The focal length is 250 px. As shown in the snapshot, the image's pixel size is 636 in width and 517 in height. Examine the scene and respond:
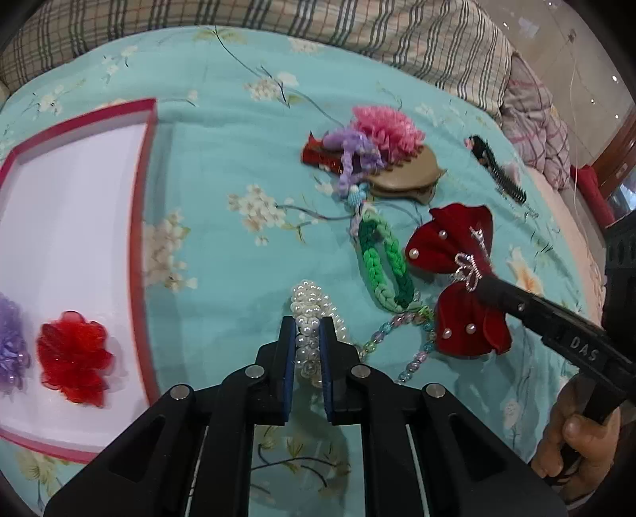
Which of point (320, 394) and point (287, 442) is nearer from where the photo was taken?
point (287, 442)

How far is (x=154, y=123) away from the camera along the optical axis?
174 millimetres

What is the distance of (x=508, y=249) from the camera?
0.233 meters

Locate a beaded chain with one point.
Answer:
[402, 322]

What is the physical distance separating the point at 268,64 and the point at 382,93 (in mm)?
169

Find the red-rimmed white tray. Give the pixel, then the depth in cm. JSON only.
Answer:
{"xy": [99, 205], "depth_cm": 13.8}

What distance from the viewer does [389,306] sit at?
173mm

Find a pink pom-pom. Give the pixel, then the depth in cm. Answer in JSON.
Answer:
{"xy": [388, 127], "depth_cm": 21.9}

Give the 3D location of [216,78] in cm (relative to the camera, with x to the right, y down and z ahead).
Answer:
(-10.6, -21.5, 21.8)

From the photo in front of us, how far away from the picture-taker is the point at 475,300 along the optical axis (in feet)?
0.467

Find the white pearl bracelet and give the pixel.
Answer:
(314, 302)

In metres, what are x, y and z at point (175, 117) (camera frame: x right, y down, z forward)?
(-0.134, -0.147, 0.195)

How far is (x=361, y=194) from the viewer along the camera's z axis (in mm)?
219

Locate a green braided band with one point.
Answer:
[382,263]

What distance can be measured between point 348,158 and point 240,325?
168 mm

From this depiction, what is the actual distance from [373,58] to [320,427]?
57.3 centimetres

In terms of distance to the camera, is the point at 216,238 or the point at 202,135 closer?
the point at 216,238

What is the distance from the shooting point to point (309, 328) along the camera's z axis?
0.410 feet

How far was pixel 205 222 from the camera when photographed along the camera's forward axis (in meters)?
0.161

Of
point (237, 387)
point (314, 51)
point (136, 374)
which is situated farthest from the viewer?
point (314, 51)

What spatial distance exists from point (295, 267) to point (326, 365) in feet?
0.311

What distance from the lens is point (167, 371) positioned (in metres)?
0.115

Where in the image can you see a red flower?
(72, 356)
